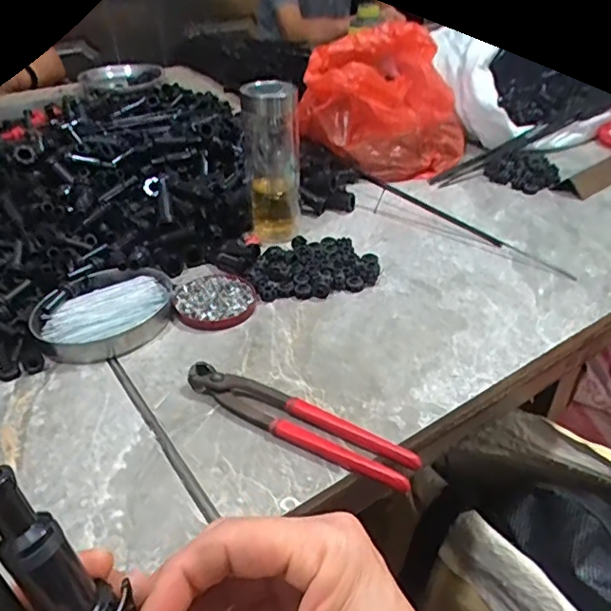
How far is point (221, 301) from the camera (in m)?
0.58
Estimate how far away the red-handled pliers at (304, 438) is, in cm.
44.4
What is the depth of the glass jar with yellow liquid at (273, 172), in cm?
68.5
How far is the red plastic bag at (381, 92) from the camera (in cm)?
91.8
